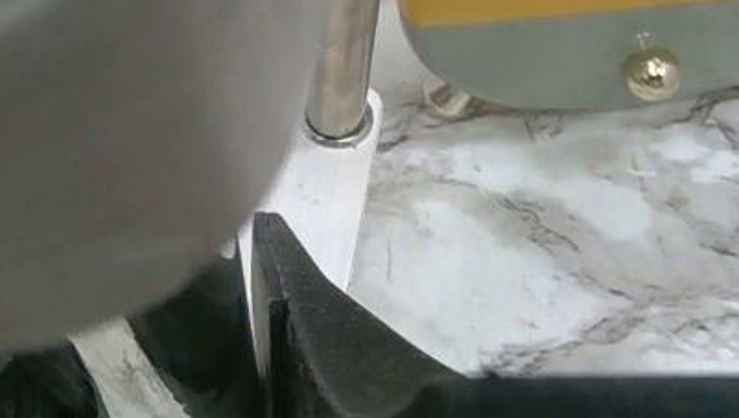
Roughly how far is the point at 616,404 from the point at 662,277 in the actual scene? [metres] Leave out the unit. 0.378
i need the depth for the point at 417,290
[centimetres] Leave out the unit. 38.0
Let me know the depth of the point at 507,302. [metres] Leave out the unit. 0.382
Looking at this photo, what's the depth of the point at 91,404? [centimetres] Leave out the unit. 10.0
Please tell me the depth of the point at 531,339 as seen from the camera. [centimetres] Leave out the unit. 37.6
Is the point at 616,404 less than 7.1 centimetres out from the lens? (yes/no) Yes
